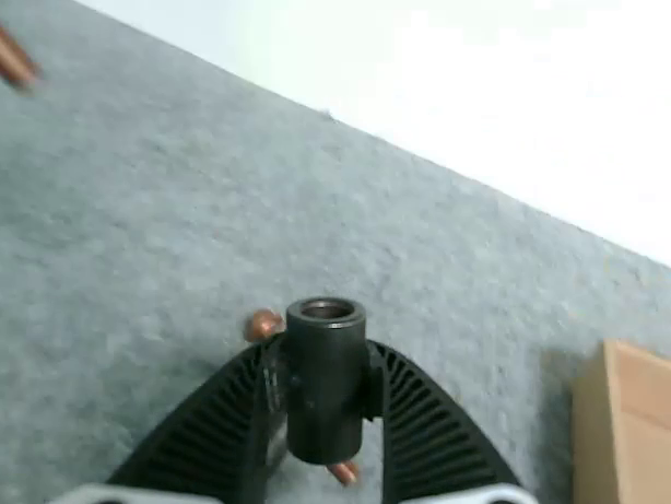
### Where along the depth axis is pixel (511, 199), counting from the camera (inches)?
Approximately 17.3 in.

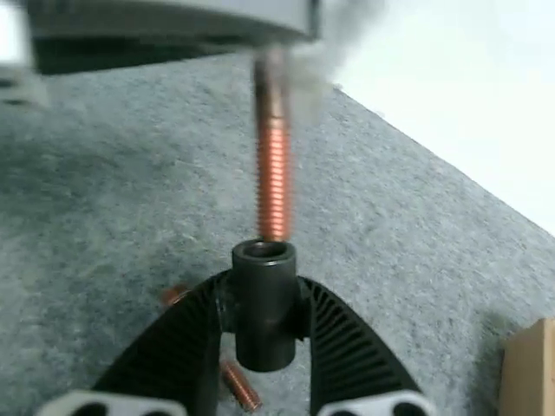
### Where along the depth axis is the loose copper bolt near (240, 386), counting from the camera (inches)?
Approximately 7.5 in.

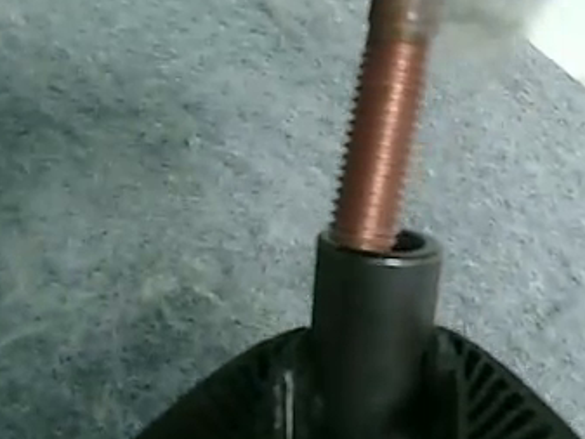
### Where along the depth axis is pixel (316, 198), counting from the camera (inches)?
Approximately 11.9 in.

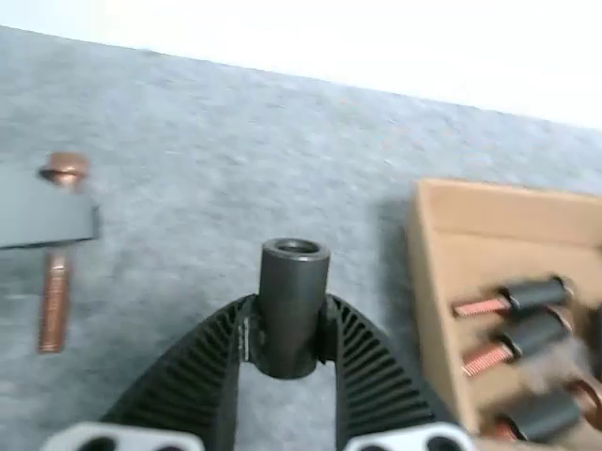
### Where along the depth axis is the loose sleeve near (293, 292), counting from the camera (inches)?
Approximately 4.5 in.

